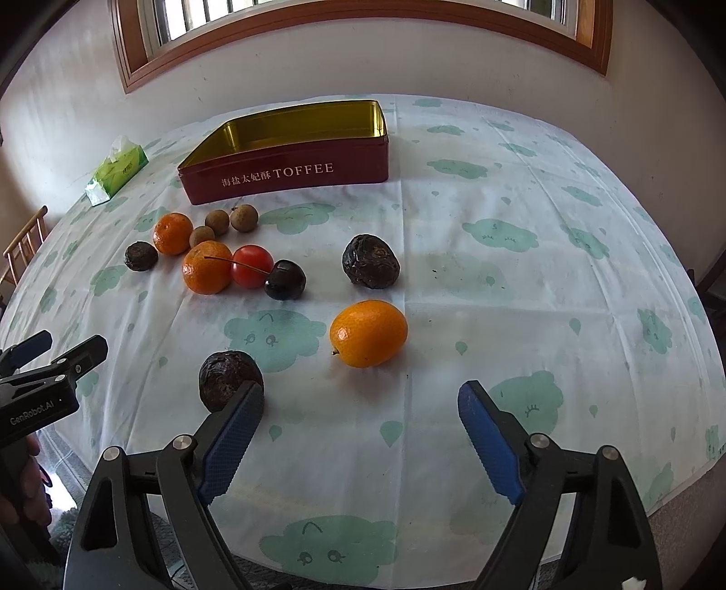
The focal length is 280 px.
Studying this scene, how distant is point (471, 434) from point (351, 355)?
6.9cm

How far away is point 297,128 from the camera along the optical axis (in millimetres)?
353

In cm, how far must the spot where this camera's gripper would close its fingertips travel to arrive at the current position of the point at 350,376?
2.4

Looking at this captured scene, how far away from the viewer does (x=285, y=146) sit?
22.7 centimetres

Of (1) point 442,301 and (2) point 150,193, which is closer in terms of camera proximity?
(1) point 442,301

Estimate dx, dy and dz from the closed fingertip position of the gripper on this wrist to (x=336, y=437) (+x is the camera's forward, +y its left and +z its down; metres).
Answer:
(0.003, 0.014, 0.030)

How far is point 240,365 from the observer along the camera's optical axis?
5.03 inches

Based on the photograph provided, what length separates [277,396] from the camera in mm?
146

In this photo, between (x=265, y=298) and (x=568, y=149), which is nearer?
(x=265, y=298)

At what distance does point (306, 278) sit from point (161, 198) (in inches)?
11.86

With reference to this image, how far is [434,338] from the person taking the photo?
0.163 meters

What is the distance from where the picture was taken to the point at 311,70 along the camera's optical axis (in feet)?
1.754

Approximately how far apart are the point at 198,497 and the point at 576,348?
0.217 meters

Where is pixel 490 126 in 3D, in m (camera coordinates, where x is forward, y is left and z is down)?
(0.392, -0.236, -0.332)

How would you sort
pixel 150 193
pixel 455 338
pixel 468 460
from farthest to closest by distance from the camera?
pixel 150 193
pixel 455 338
pixel 468 460

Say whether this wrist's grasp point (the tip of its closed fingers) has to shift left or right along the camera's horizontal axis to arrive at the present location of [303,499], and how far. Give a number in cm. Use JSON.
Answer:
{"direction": "left", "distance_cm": 3.0}

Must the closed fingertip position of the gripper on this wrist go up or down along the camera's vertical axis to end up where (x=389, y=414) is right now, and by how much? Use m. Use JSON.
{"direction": "down", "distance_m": 0.019}

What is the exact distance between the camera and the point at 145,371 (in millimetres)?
153

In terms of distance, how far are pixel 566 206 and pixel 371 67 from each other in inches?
23.92

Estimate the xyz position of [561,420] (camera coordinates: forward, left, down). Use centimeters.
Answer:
(12.5, -11.9, 6.7)

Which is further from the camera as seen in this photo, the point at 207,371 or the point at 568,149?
the point at 568,149

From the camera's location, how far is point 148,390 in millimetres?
145

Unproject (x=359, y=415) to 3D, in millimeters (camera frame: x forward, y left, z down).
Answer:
(139, 1, 56)

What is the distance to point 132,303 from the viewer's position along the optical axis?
19.1 centimetres

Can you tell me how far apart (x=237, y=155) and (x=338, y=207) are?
0.391 ft

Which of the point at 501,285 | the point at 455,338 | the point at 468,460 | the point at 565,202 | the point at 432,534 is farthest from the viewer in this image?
the point at 565,202

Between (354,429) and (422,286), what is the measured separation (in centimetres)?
10.3
